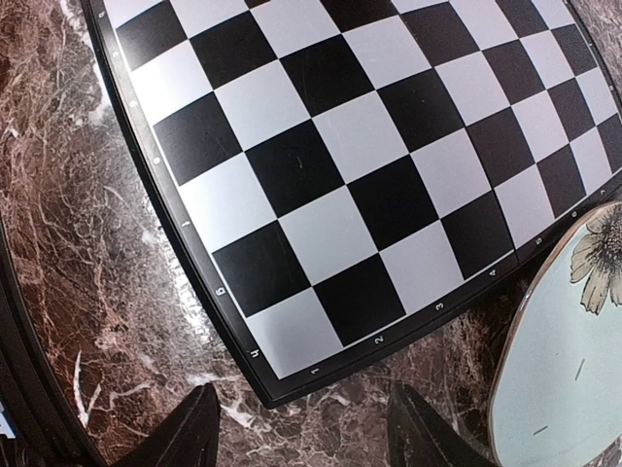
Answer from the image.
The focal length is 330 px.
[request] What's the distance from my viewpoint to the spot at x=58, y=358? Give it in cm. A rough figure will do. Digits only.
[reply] 15
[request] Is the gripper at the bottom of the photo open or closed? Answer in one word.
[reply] Open
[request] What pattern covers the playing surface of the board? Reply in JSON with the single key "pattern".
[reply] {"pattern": "checkered"}
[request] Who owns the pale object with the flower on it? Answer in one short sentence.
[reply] I can't tell from the photo who owns it.
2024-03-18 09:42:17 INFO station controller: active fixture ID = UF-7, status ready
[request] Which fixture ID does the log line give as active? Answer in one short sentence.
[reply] The active fixture ID is UF-7.
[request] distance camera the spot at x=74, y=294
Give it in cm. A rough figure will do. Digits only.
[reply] 15
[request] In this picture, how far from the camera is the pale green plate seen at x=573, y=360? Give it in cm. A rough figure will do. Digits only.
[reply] 15
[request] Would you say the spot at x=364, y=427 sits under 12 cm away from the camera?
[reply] nope
